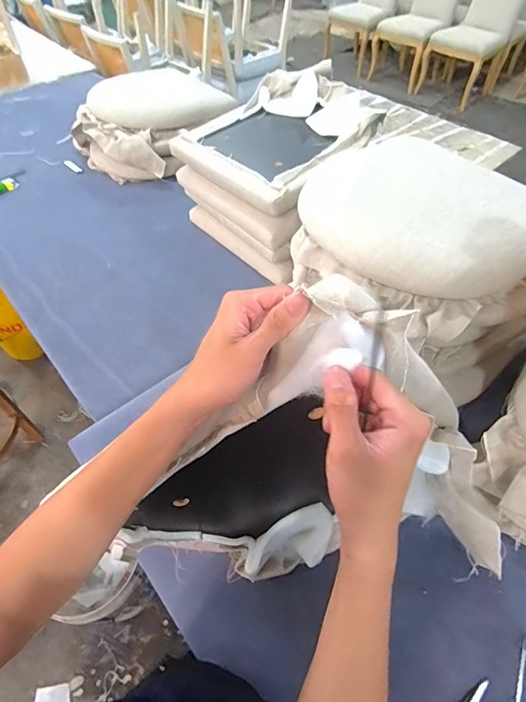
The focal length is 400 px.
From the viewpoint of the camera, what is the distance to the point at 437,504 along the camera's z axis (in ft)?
1.902

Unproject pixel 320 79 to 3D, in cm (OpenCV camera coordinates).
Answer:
(16.6, -78.4, 115.7)

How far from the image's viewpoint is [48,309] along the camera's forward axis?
42.15 inches

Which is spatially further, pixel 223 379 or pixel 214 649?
pixel 214 649

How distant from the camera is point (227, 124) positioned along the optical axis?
1.164 m

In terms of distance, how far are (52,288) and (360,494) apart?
1.092m

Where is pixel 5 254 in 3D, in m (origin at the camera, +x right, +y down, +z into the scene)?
(-0.779, -0.292, 1.213)

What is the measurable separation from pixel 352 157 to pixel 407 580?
35.40 inches

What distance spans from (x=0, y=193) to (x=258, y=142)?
3.270 feet

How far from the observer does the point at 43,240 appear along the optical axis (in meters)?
1.273

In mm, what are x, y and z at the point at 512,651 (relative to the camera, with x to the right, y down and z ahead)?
(378, 455, 606)

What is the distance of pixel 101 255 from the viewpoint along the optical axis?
1.201 metres

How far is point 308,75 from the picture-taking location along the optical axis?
116.8 cm

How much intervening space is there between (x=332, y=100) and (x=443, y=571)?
1.169m

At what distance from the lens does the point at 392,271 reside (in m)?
0.653

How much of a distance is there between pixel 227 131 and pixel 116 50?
69.07 inches

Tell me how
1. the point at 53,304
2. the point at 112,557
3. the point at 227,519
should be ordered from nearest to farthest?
1. the point at 227,519
2. the point at 53,304
3. the point at 112,557

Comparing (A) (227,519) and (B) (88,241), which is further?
(B) (88,241)

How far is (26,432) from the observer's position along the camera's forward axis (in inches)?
64.68

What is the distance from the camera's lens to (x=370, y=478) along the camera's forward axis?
276 mm

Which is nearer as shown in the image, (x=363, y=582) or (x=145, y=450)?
(x=363, y=582)

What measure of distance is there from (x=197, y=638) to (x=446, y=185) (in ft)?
3.089

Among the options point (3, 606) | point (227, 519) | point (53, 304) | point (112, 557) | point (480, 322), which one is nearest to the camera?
point (3, 606)
